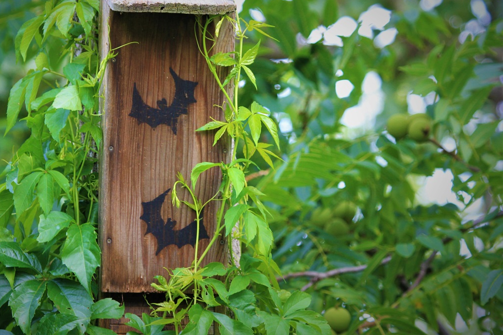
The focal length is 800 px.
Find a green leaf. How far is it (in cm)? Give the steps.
Location: (81, 252)
Edge pixels: (78, 225), (88, 292)
Span in the image = √((88 - 78)² + (292 - 225)²) = 68 px
True span ≈ 9.1 cm
Distance from the camera = focal length × true span / span in the image = 800 × 9.1 / 68 = 107.1 cm
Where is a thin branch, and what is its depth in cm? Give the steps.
Location: (327, 273)
Edge pixels: (276, 279), (390, 260)
Span in the image = √((390 - 276)² + (279 - 260)²) = 116 px
True span ≈ 24.2 cm
Distance from the camera = focal length × true span / span in the image = 800 × 24.2 / 116 = 166.9 cm
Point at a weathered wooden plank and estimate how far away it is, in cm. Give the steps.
Location: (155, 144)
Edge pixels: (145, 292), (164, 16)
Span in the image = √((164 - 145)² + (292 - 16)²) = 277 px
True span ≈ 39.8 cm
Distance from the camera = focal length × true span / span in the image = 800 × 39.8 / 277 = 114.9 cm
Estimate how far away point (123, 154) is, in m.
1.136
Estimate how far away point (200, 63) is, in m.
1.167
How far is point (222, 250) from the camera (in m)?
1.154
